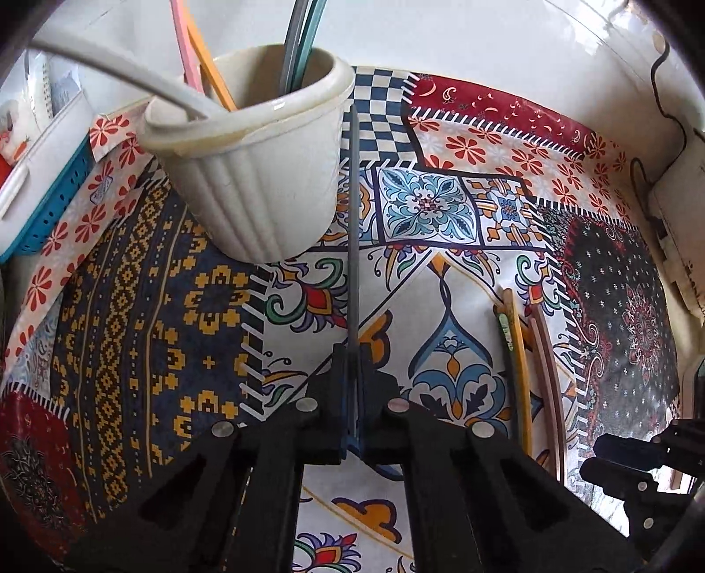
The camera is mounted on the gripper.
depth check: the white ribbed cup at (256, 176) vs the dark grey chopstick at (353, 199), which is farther I think the dark grey chopstick.
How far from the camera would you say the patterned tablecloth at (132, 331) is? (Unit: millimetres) Maybe 122 millimetres.
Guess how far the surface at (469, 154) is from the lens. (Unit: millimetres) It's about 204 millimetres away.
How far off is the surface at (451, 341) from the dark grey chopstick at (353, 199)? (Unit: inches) Somewhere around 4.1 inches.
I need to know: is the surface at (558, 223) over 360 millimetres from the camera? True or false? false
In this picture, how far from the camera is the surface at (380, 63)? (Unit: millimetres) 184 millimetres.
